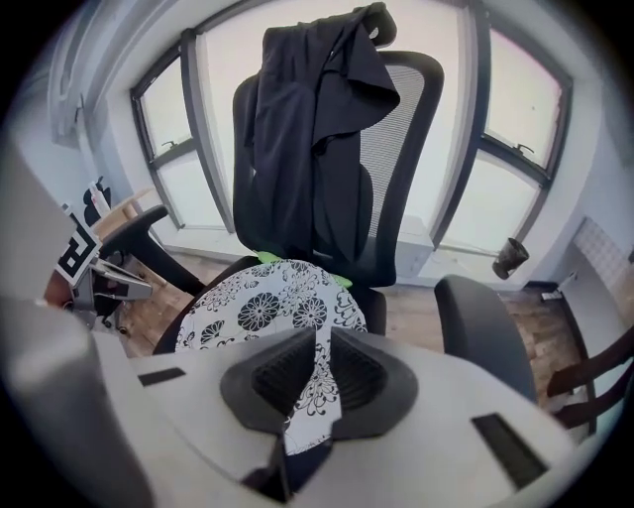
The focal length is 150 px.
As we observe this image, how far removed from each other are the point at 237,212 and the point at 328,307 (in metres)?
0.358

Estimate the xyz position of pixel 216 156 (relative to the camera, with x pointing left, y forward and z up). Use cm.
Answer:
(75.0, 85.6, 71.1)

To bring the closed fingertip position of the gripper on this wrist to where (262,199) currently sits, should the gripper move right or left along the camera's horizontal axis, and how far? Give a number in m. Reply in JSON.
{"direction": "left", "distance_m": 0.129}

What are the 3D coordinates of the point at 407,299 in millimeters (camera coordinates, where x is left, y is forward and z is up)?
(-547, 825, -282)

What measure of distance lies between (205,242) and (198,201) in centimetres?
40.0

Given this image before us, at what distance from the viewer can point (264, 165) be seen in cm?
29.2

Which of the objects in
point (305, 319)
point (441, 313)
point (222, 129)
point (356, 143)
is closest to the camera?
point (441, 313)

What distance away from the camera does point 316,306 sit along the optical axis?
1.017ft

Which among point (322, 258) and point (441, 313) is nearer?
point (441, 313)

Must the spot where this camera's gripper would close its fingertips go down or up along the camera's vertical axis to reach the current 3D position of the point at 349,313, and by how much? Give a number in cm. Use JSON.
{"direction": "down", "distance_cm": 6.4}

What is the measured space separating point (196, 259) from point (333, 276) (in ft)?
4.633

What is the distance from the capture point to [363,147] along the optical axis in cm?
23.6

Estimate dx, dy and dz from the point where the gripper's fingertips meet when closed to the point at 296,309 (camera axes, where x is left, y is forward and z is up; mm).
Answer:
(42, 209, -69)

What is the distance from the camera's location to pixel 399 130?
0.680ft

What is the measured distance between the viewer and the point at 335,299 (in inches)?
11.87

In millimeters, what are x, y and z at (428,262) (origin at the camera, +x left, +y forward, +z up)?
(-747, 889, -62)

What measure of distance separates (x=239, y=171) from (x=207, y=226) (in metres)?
1.396

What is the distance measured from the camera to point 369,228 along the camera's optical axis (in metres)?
0.284

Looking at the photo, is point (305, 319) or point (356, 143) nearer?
point (356, 143)

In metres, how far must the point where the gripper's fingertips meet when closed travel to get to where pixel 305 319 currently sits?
0.209

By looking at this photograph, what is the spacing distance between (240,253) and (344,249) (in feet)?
3.287

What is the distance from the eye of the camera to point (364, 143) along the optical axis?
0.764ft

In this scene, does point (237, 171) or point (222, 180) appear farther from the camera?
point (222, 180)

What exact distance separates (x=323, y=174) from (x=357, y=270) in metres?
0.216

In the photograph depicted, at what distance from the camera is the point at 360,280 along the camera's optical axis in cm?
35.3

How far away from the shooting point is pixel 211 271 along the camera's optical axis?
105.2 centimetres

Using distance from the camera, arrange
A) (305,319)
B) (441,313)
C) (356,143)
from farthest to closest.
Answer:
(305,319) > (356,143) > (441,313)
